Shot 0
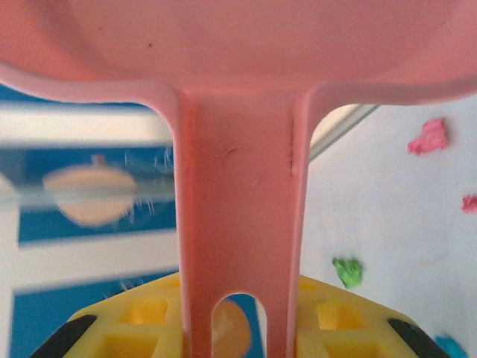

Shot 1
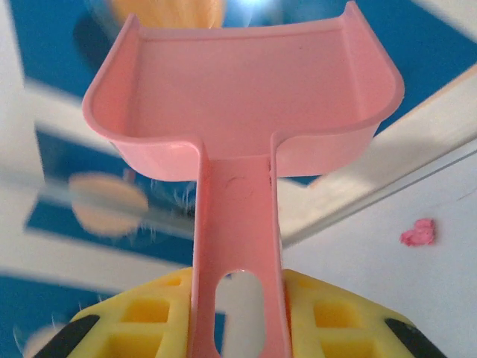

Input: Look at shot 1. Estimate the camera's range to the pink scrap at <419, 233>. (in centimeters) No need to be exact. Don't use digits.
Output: Fifty-one centimetres.
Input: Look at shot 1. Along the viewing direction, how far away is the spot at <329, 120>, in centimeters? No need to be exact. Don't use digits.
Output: Fifteen centimetres.
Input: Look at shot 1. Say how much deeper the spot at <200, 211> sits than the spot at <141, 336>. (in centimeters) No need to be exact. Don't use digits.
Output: Three centimetres.
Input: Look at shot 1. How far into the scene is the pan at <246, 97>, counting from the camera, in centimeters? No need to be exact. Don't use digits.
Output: Sixteen centimetres.
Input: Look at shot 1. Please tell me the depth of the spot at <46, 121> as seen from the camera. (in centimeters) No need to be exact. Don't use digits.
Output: Sixty-two centimetres.
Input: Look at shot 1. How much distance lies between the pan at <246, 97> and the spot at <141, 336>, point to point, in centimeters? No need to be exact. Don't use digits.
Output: Thirteen centimetres.
